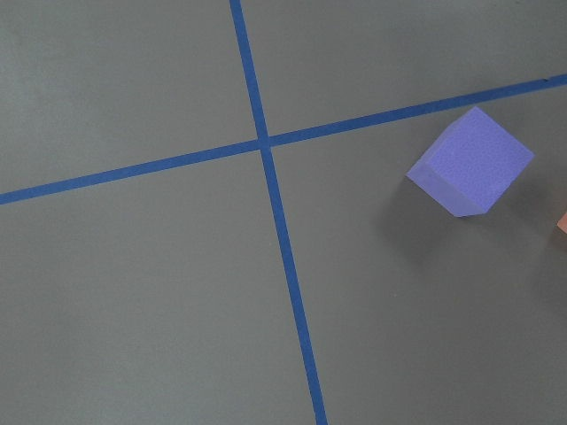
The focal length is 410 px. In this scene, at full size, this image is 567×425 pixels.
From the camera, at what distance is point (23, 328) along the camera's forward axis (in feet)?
1.27

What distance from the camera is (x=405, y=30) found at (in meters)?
0.38

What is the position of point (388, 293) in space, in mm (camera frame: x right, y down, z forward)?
(96, 73, 377)

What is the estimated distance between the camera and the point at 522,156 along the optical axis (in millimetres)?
318

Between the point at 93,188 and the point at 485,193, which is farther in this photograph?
the point at 93,188

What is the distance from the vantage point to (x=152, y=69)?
15.35 inches

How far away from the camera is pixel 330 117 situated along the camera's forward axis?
0.38 m

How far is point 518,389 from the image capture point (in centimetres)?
37.1

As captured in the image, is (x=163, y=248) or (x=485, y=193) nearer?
(x=485, y=193)

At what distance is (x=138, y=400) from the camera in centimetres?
38.2

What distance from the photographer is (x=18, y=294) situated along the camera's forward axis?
0.39 metres

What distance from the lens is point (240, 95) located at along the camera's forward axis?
38.7 centimetres

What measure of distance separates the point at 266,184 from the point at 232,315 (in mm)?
126

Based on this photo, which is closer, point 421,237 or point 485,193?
point 485,193

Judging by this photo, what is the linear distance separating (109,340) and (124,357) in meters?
0.02

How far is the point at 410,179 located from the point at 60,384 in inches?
14.90

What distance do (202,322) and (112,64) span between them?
25.9 cm

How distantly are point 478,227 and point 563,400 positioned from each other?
0.17m

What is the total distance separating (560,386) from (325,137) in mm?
311

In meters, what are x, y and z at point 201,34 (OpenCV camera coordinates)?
(-0.078, -0.170, 0.389)

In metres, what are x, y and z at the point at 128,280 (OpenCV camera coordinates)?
(-0.145, 0.062, 0.385)
